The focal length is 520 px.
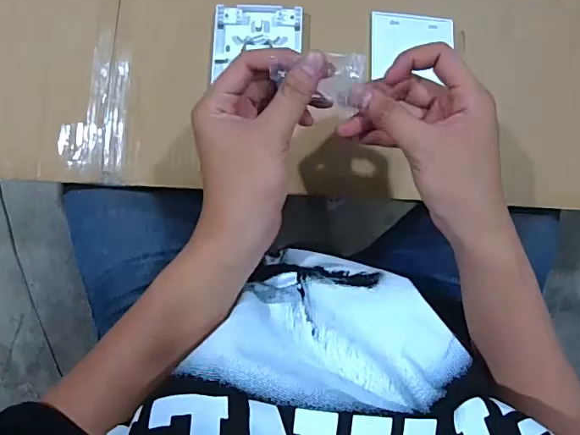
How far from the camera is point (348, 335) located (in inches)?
14.02

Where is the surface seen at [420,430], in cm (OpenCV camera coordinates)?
(8.4, 13.8, 30.9)

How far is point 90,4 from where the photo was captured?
0.494m

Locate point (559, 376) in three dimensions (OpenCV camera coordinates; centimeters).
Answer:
(20.6, 12.2, 34.7)

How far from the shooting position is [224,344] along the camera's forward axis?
324 millimetres

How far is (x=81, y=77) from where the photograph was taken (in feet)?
1.644

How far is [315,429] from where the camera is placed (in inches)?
11.62

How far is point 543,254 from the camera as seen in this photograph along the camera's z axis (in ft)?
1.833

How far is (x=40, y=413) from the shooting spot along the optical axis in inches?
13.30

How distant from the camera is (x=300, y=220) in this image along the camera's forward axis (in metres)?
1.217

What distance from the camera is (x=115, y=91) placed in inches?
19.66

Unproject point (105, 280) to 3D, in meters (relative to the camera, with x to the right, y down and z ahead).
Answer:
(-0.183, 0.063, 0.493)

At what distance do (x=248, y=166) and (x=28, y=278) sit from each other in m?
1.116
